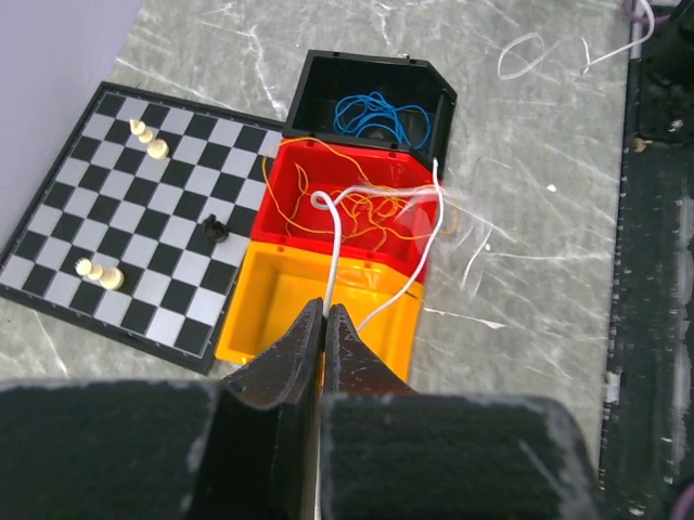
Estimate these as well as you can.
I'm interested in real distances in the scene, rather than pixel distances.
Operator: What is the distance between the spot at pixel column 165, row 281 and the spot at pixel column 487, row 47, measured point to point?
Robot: 509 millimetres
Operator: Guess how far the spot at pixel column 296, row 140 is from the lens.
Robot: 455 millimetres
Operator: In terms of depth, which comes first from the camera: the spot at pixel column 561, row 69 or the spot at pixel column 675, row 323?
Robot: the spot at pixel column 675, row 323
